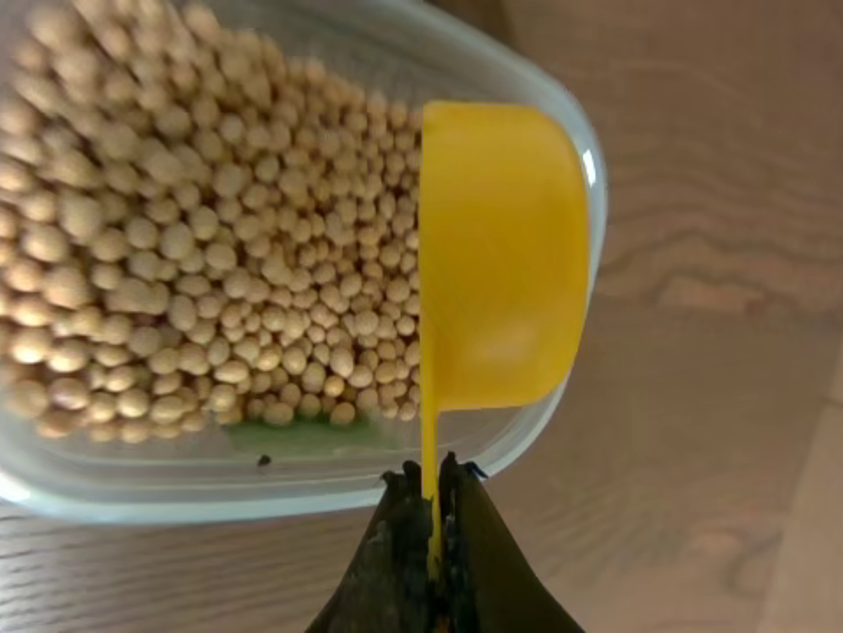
Prompt: lateral/vertical alignment correction for the yellow scoop near 503,201
Response: Right 14 mm, up 49 mm

Prompt: What is the distance between the camera and the yellow scoop near 503,201?
Response: Around 92 mm

